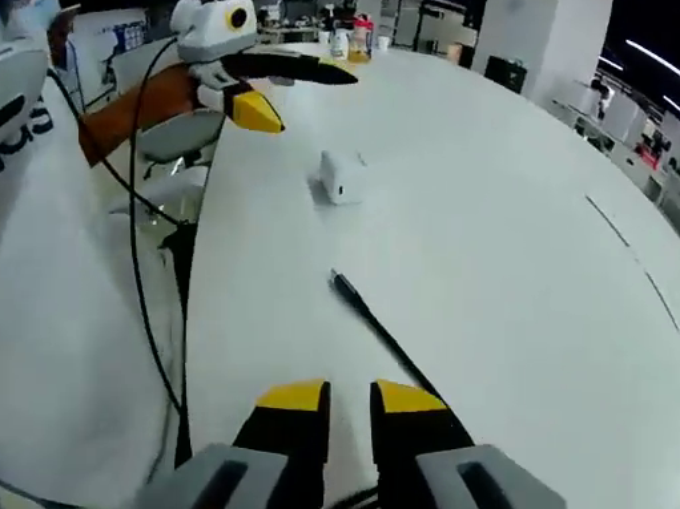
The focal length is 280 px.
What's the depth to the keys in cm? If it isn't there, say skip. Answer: skip
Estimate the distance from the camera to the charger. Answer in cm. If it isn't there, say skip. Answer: 23.0
